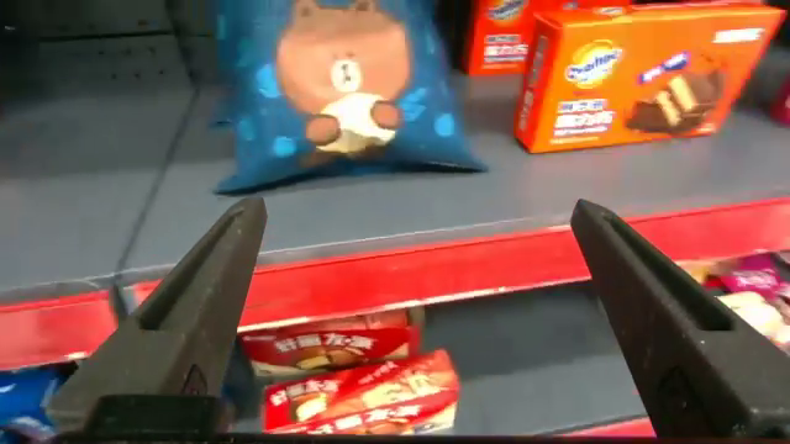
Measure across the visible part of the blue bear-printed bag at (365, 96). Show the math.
Physical span ≈ 15.4 cm
Opposite edges: (230, 96), (453, 96)
Apparent span = 453 − 230 = 223 px
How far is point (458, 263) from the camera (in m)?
0.264
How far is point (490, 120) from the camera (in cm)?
38.4
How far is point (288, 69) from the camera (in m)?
0.248
